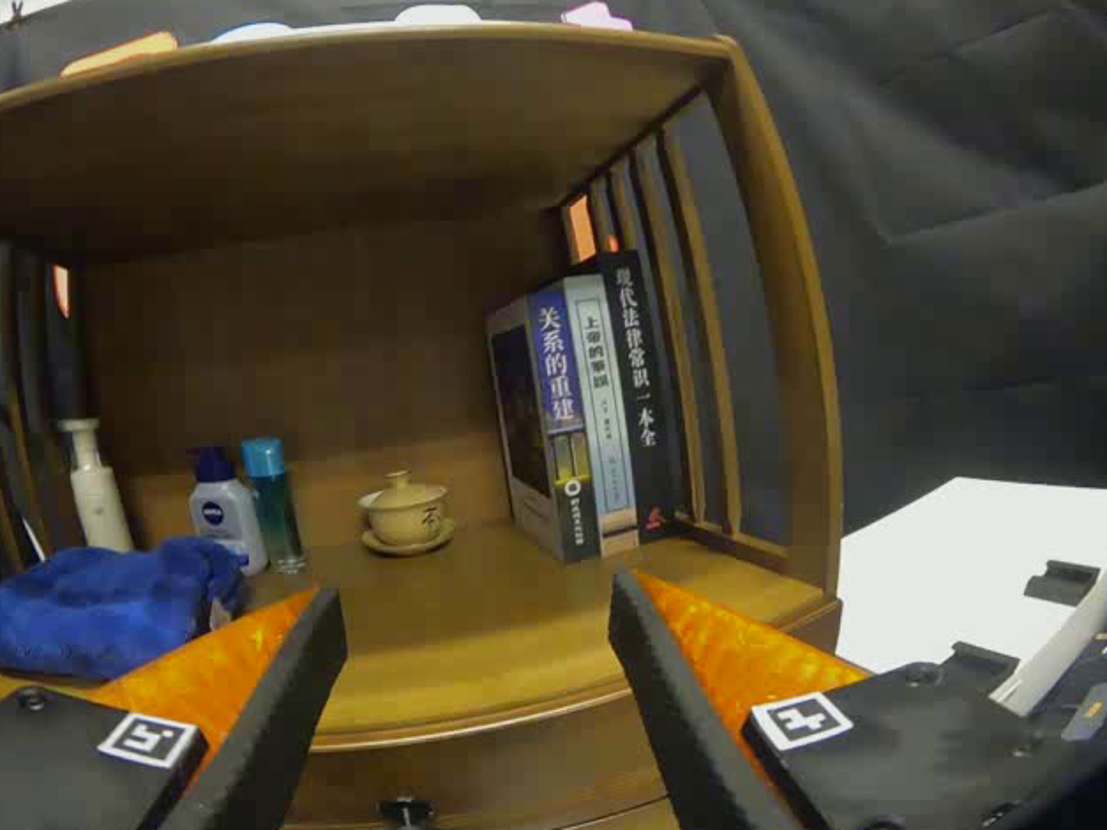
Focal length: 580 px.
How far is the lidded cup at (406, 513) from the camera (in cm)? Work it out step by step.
Physical span ≈ 8.0 cm
Opposite edges: (359, 516), (446, 511)
Apparent span = √((446 − 359)² + (516 − 511)²) = 87 px
Depth = focal length × physical span ÷ apparent span = 580 × 8.0 ÷ 87 = 53.3 cm
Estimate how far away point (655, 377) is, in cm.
44.8
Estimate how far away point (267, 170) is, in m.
0.390
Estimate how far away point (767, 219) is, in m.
0.295
